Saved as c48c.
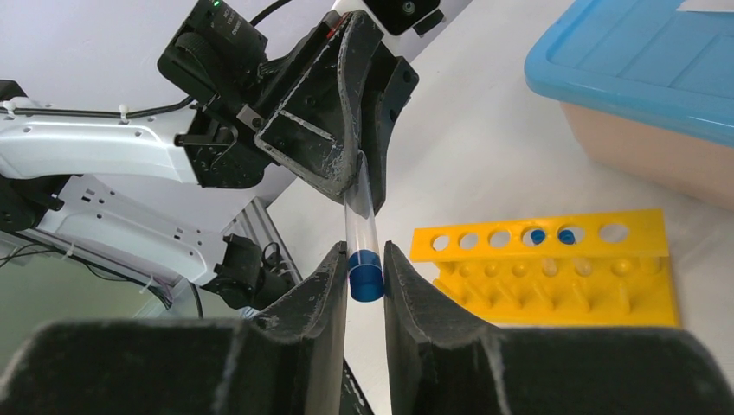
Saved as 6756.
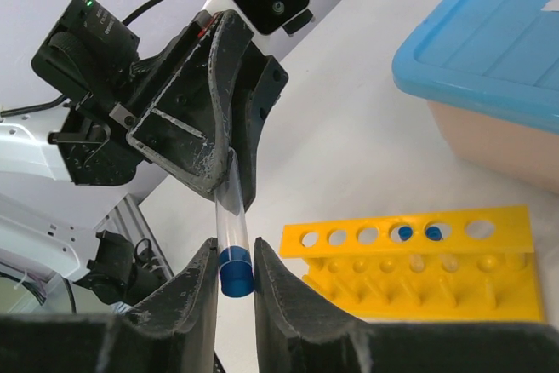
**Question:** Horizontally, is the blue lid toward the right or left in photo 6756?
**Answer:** right

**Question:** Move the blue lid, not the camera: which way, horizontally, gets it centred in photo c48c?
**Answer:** left

